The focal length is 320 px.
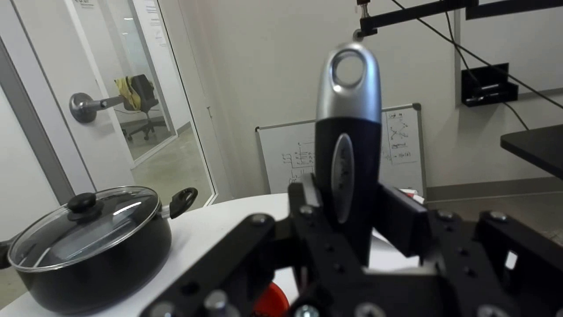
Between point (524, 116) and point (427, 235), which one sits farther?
point (524, 116)

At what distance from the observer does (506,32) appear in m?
1.510

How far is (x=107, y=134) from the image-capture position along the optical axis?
3.567ft

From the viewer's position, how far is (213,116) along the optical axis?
2.041 metres

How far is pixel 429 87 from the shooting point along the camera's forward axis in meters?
1.699

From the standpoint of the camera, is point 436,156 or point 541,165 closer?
point 541,165

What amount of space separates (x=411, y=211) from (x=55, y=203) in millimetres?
1093

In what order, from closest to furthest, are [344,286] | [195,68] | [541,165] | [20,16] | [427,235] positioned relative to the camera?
[344,286] < [427,235] < [541,165] < [20,16] < [195,68]

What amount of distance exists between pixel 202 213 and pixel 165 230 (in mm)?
179

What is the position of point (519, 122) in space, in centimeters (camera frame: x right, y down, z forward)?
(125.7, -19.2, 170.2)

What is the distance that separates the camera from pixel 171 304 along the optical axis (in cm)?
8.1

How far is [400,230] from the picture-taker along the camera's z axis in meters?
0.133

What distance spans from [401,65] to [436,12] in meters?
1.015

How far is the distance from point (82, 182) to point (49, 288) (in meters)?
0.568

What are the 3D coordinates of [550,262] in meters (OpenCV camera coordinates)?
(0.085, 0.033, 0.102)

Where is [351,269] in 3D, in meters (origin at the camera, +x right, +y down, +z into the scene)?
(0.020, 0.031, 0.091)

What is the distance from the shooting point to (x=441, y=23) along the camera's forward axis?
1.548m

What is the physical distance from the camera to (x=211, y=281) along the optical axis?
0.089 metres

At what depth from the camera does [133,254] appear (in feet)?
1.727

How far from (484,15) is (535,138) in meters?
0.305

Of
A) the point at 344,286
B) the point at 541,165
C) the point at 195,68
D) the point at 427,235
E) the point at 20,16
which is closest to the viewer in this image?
the point at 344,286

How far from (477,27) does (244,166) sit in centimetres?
150.2
